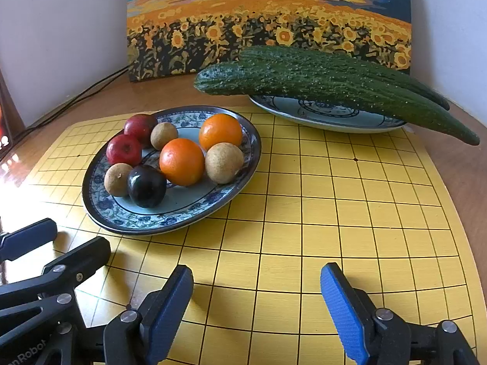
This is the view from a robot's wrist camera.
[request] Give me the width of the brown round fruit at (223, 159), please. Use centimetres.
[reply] It's about 2.4 cm across.
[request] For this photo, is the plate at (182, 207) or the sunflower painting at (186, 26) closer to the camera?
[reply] The plate is closer to the camera.
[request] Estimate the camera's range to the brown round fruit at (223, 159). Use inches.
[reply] I'd estimate 5.7 in.
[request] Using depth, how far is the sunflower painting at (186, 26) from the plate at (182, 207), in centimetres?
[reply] I get 33.1 cm.
